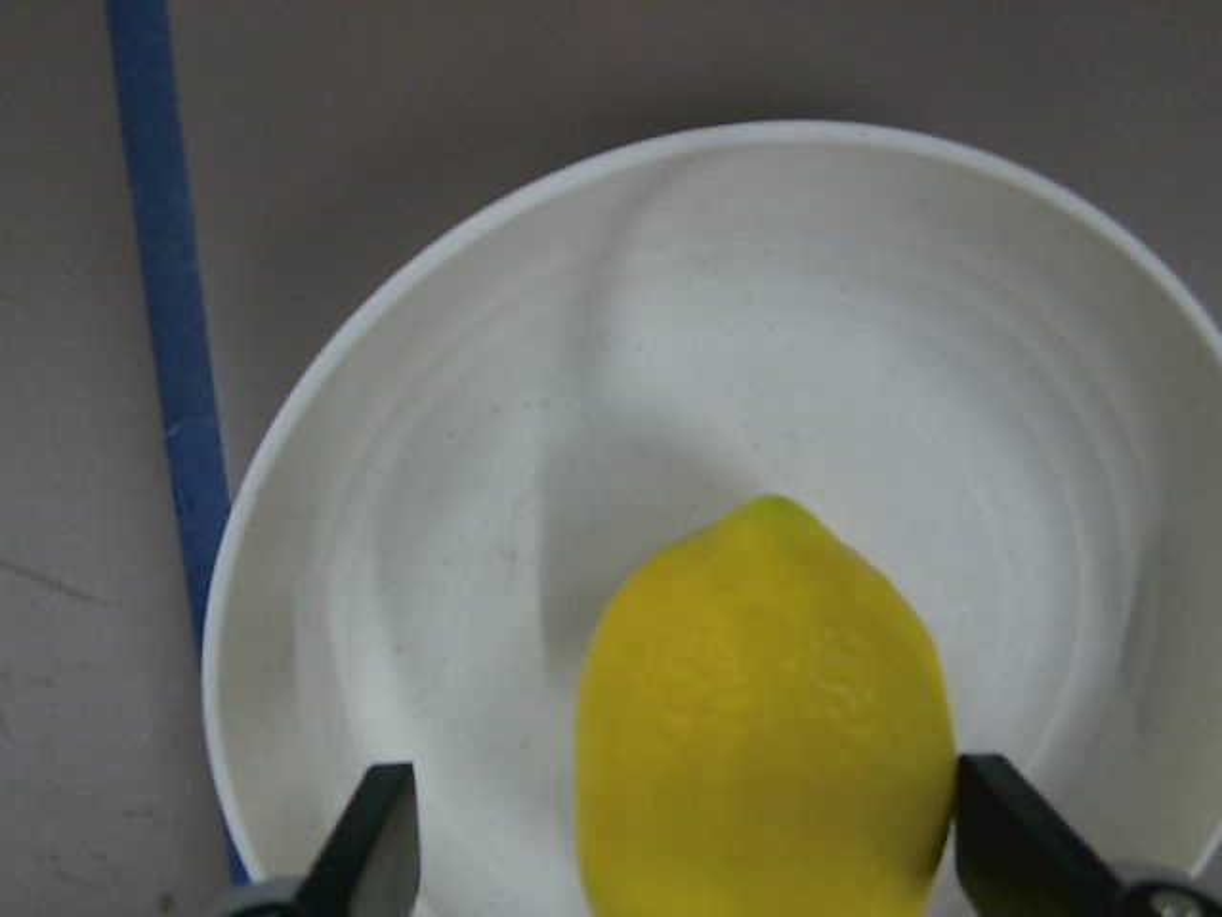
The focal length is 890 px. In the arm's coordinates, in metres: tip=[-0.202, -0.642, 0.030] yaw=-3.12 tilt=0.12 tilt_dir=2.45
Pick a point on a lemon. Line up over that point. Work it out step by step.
Lemon: pixel (762, 705)
Going straight down, the gripper lands at: (680, 778)
Gap right in the image ≈ 0.006 m
Gap up in the image ≈ 0.030 m
Image right, in the arm's axes = (cos(yaw), sin(yaw)) = (cos(-3.12), sin(-3.12)) = (-1.000, -0.022)
Image up, in the arm's axes = (-sin(yaw), cos(yaw)) = (0.022, -1.000)
Move = gap right × image right + gap up × image up = 0.006 × (-1.000, -0.022) + 0.030 × (0.022, -1.000) = (-0.005, -0.030) m
Target = tip + move = (-0.202, -0.642) + (-0.005, -0.030) = (-0.207, -0.672) m
Length of the move = √((-0.005)² + (-0.030)²) = 0.030 m
Lined up before moving (within 0.02 m)? 0.030 ≥ 0.02, so no
